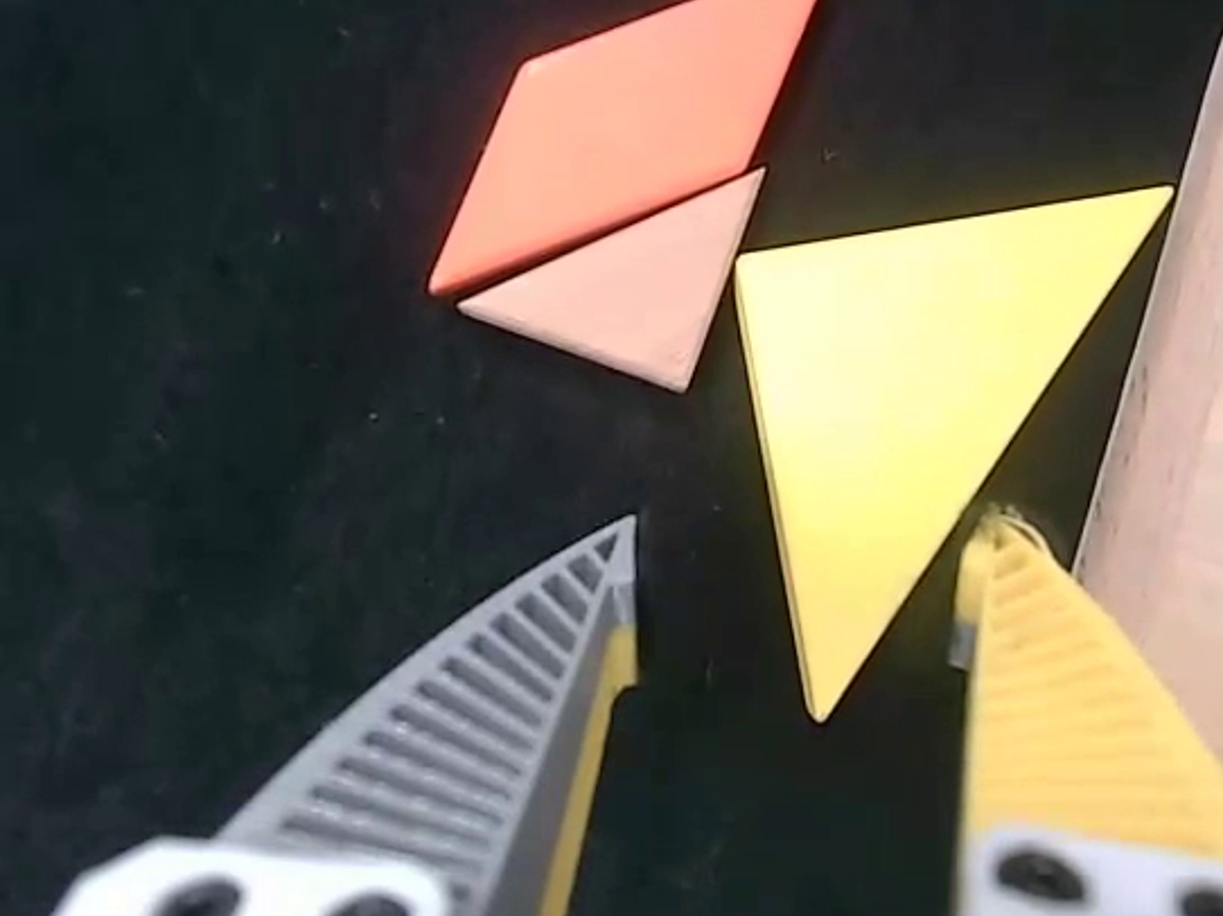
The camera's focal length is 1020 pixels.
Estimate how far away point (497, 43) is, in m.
0.151
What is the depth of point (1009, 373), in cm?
14.9
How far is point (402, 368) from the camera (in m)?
0.149
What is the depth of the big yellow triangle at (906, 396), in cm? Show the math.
Actual size ≈ 4.5 cm
Opposite edges: (737, 283), (998, 457)
Size in pixels = √((998 − 737)² + (457 − 283)²) = 314 px
Distance from the camera = focal length × actual size / size in pixels = 1020 × 4.5 / 314 = 14.6 cm
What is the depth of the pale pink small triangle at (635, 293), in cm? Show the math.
Actual size ≈ 2.4 cm
Opposite edges: (609, 234), (679, 391)
Size in pixels = √((679 − 609)² + (391 − 234)²) = 172 px
Distance from the camera = focal length × actual size / size in pixels = 1020 × 2.4 / 172 = 14.2 cm
